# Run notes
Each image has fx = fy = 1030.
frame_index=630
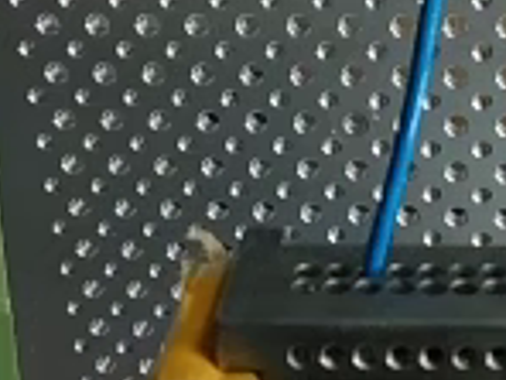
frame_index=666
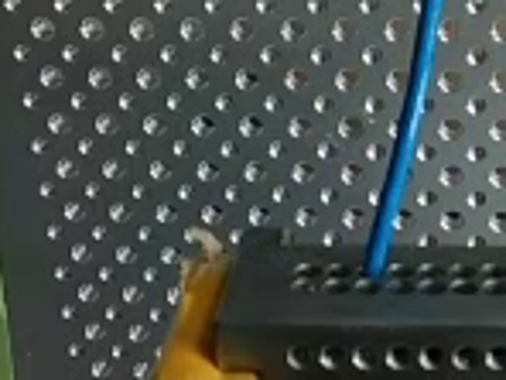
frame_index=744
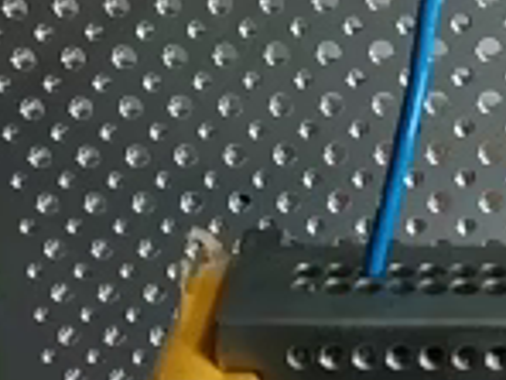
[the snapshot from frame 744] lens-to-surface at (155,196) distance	421mm
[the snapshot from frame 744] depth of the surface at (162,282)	435mm
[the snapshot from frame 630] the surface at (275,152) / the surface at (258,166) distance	12mm
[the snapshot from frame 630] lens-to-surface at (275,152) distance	418mm
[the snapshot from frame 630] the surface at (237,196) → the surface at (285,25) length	78mm
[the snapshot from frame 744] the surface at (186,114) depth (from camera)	407mm
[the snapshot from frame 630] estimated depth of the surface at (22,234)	463mm
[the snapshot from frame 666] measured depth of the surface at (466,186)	404mm
